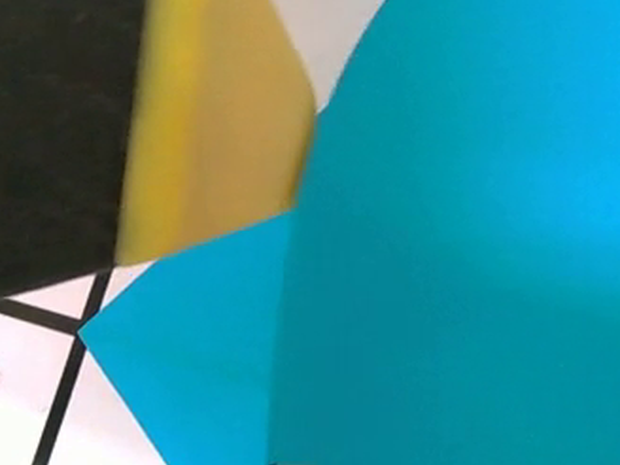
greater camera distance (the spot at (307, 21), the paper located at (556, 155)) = The spot at (307, 21)
